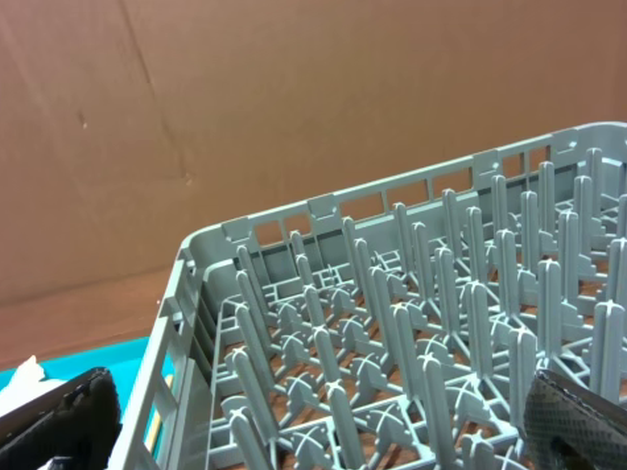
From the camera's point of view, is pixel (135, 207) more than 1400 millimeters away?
nope
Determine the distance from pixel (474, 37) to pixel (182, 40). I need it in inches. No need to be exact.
14 inches
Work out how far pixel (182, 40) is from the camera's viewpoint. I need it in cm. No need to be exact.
52 centimeters
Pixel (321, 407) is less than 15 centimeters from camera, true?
nope
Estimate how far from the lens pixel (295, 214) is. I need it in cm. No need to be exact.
46 centimeters
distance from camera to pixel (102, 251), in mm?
629 millimeters
